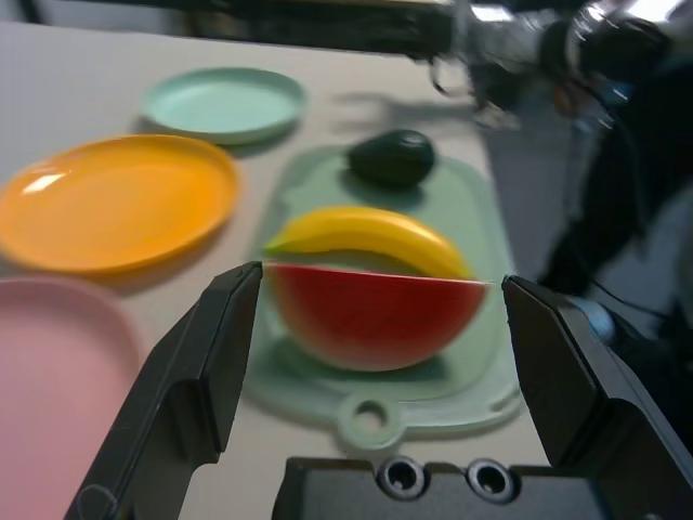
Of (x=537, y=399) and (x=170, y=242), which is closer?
(x=537, y=399)

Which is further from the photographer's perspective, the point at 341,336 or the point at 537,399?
the point at 341,336

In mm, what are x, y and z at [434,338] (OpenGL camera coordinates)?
(51, -44, -247)

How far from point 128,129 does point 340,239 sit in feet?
1.043

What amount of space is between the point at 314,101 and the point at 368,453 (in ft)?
1.541

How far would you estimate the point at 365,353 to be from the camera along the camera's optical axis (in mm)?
250

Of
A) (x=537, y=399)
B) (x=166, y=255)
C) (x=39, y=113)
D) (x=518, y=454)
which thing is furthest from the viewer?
(x=39, y=113)

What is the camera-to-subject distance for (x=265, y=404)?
0.253 meters

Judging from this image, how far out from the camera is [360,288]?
0.786 ft

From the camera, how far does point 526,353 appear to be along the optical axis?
111 mm

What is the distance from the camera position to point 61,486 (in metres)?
0.213

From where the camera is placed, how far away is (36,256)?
12.75 inches

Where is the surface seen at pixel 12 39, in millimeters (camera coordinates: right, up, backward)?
(-550, 369, -695)

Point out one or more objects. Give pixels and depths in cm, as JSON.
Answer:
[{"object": "yellow plate", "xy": [109, 199], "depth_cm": 38.8}]

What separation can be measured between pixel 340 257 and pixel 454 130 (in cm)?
27.4

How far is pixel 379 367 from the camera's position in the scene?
255mm

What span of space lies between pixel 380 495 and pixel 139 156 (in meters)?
0.459

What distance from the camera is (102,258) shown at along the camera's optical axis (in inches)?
13.06
